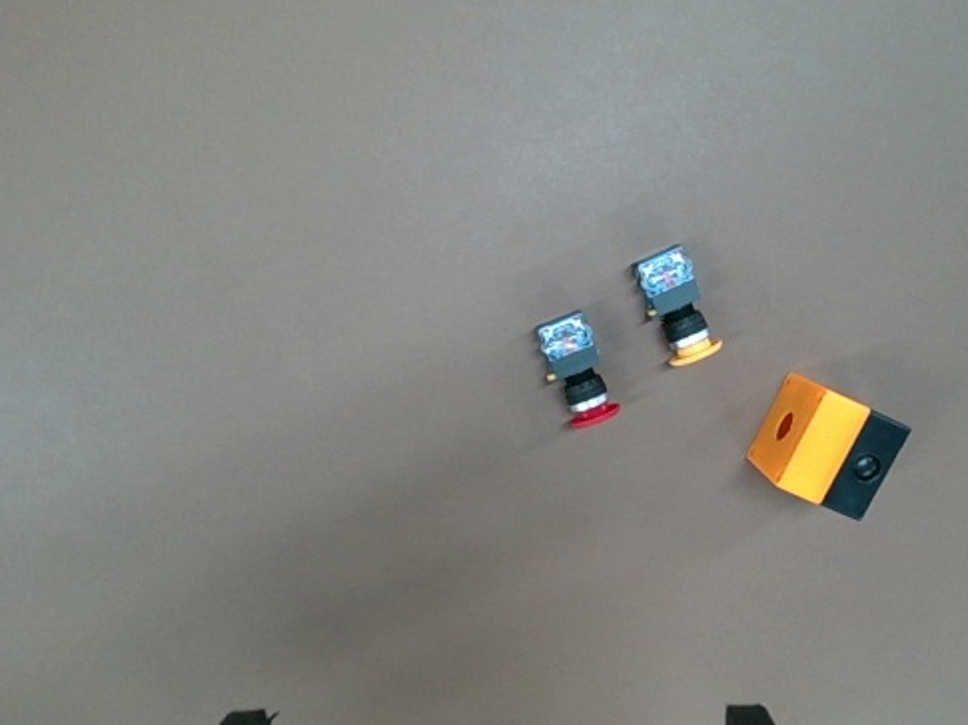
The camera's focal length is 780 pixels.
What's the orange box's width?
Approx. 9.1 cm

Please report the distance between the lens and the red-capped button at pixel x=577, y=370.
Approx. 53.0 cm

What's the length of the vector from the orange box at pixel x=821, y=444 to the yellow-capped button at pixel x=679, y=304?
Approx. 13.1 cm

